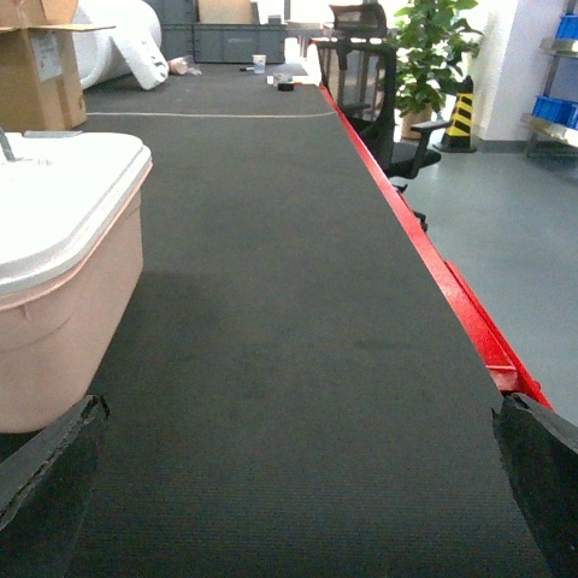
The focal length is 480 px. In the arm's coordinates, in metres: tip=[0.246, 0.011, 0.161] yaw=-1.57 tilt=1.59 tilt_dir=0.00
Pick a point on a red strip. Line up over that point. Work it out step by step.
Red strip: at (509, 376)
Spot straight below the gripper: below the image
Offset right in the image ~ 0.231 m
Offset up in the image ~ 0.293 m
Image right, in the arm's axes = (cos(yaw), sin(yaw)) = (cos(-1.57), sin(-1.57)) = (0.001, -1.000)
Image up, in the arm's axes = (-sin(yaw), cos(yaw)) = (1.000, 0.001)
Move = offset right * image right + offset up * image up = 0.231 * (0.001, -1.000) + 0.293 * (1.000, 0.001) = (0.293, -0.231) m
New position = tip + move = (0.246, 0.011) + (0.293, -0.231) = (0.539, -0.220) m
Distance to move = sqrt(0.293**2 + (-0.231)**2) = 0.373 m
Lined up before the move (within 0.02 m)? 0.373 >= 0.02, so no
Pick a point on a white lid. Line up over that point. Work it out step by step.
White lid: at (25, 219)
Spot straight below the gripper: below the image
Offset right in the image ~ -0.168 m
Offset up in the image ~ 0.231 m
Image right, in the arm's axes = (cos(yaw), sin(yaw)) = (cos(-1.57), sin(-1.57)) = (0.001, -1.000)
Image up, in the arm's axes = (-sin(yaw), cos(yaw)) = (1.000, 0.001)
Move = offset right * image right + offset up * image up = -0.168 * (0.001, -1.000) + 0.231 * (1.000, 0.001) = (0.231, 0.168) m
New position = tip + move = (0.246, 0.011) + (0.231, 0.168) = (0.477, 0.179) m
Distance to move = sqrt(0.231**2 + 0.168**2) = 0.286 m
Lined up before the move (within 0.02 m)? 0.286 >= 0.02, so no
